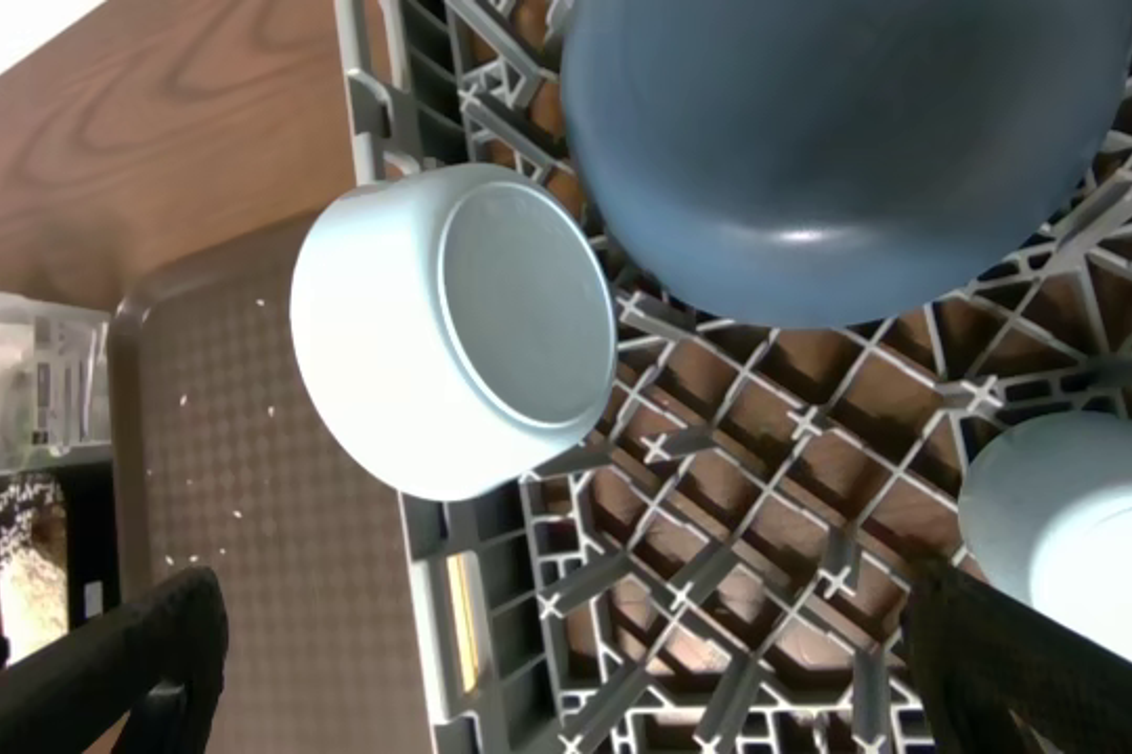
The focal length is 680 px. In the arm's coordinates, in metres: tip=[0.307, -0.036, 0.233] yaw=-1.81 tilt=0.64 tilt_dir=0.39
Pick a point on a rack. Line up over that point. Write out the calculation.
Rack: pixel (749, 522)
Spot straight below the gripper: (779, 486)
Gap right in the image ≈ -0.014 m
Gap up in the image ≈ -0.017 m
Image right, in the arm's axes = (cos(yaw), sin(yaw)) = (cos(-1.81), sin(-1.81)) = (-0.237, -0.972)
Image up, in the arm's axes = (-sin(yaw), cos(yaw)) = (0.972, -0.237)
Move = gap right × image right + gap up × image up = -0.014 × (-0.237, -0.972) + (-0.017) × (0.972, -0.237) = (-0.013, 0.018) m
Goal = tip + move = (0.307, -0.036) + (-0.013, 0.018) = (0.294, -0.018) m
Distance to move = √((-0.013)² + 0.018²) = 0.022 m
Lined up already (within 0.02 m)? 0.022 ≥ 0.02, so no
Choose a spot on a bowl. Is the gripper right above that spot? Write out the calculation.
Bowl: pixel (466, 334)
Spot straight below the gripper: (779, 486)
Gap right in the image ≈ -0.063 m
Gap up in the image ≈ 0.053 m
Image right, in the arm's axes = (cos(yaw), sin(yaw)) = (cos(-1.81), sin(-1.81)) = (-0.237, -0.972)
Image up, in the arm's axes = (-sin(yaw), cos(yaw)) = (0.972, -0.237)
Move = gap right × image right + gap up × image up = -0.063 × (-0.237, -0.972) + 0.053 × (0.972, -0.237) = (0.066, 0.049) m
Goal = tip + move = (0.307, -0.036) + (0.066, 0.049) = (0.373, 0.013) m
Distance to move = √(0.066² + 0.049²) = 0.082 m
Lined up (within 0.02 m)? 0.082 ≥ 0.02, so no
